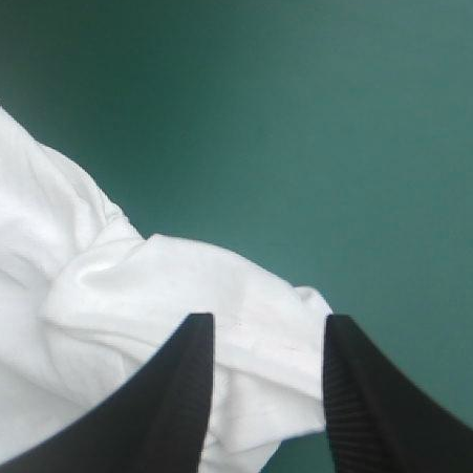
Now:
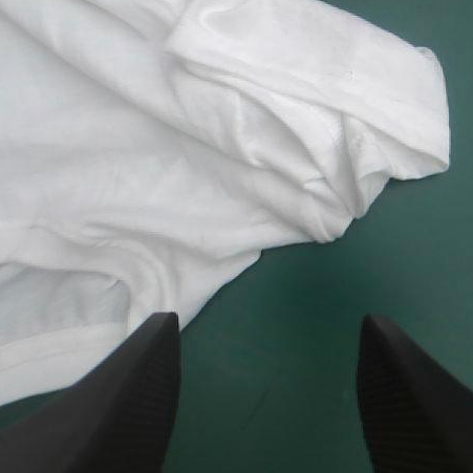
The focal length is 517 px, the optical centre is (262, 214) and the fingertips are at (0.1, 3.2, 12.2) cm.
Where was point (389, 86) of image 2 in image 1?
[280, 334]
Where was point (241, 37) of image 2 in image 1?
[124, 293]
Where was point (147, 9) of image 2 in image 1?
[24, 260]
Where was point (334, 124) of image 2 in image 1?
[223, 381]
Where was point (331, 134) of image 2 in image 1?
[221, 393]
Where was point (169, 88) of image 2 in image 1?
[43, 348]
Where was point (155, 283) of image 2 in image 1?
out of view
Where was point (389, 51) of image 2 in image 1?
[279, 298]
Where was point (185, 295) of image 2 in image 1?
out of view
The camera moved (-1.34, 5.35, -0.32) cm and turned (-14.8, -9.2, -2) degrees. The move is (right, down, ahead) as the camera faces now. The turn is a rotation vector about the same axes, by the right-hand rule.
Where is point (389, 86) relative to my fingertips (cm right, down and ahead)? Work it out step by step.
Match in image 1: (280, 334)
Lens distortion: small
With the camera's turn undone = (280, 334) rotated by (14.8, 9.2, 2) degrees = (361, 201)
Shift in y = 201 - 86 = 115 px
Pixels from centre = 201 - 214 = -13 px
Depth = (focal length * move down - pixels from centre * move ahead) / shift = (517 * 5.35 - (-13) * (-0.32)) / 115 = (2765.95 - 4.16) / 115 = 2761.79 / 115 = 24.0 cm
Right of the camera = (x - centre x) * depth / focal length = (389 - 262) * 24.0 / 517 = 5.9 cm
Down from the camera = (y - centre y) * depth / focal length = (86 - 214) * 24.0 / 517 = -5.9 cm
From the fingertips = (right, down, depth) - fingertips = (5.9, -5.9, 24.0) - (0.1, 3.2, 12.2) = (5.8, -9.1, 11.8) cm
Would closing now pinch that exact spot? no
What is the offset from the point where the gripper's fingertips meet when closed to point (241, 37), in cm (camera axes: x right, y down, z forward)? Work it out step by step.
Match in image 1: (124, 293)
Lens distortion: small
With the camera's turn undone = (124, 293) rotated by (14.8, 9.2, 2) degrees = (211, 155)
Shift in y = 155 - 37 = 118 px
Pixels from centre = 155 - 214 = -59 px
Depth = (focal length * move down - pixels from centre * move ahead) / shift = (517 * 5.35 - (-59) * (-0.32)) / 118 = (2765.95 - 18.88) / 118 = 2747.07 / 118 = 23.3 cm
Right of the camera = (x - centre x) * depth / focal length = (241 - 262) * 23.3 / 517 = -0.9 cm
Down from the camera = (y - centre y) * depth / focal length = (37 - 214) * 23.3 / 517 = -8.0 cm
From the fingertips = (right, down, depth) - fingertips = (-0.9, -8.0, 23.3) - (0.1, 3.2, 12.2) = (-1.0, -11.2, 11.1) cm
Would closing now pinch that exact spot? no
